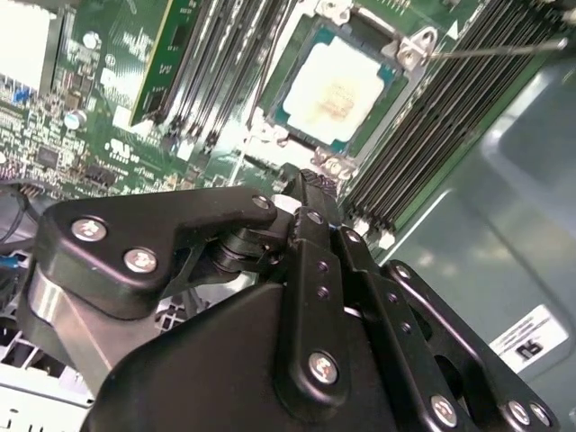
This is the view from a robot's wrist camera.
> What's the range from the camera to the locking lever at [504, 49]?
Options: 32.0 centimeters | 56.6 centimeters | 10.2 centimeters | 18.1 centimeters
18.1 centimeters
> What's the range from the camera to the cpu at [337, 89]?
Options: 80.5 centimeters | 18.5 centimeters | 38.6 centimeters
18.5 centimeters
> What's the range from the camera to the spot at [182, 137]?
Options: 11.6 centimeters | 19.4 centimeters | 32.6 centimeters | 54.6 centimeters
19.4 centimeters
